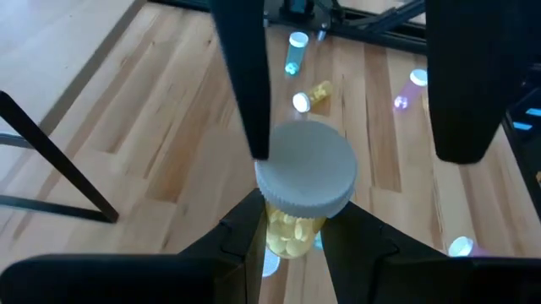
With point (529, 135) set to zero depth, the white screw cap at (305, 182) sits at -53.5 cm.
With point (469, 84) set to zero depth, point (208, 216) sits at 24.1 cm.
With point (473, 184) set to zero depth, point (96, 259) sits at -33.2 cm.
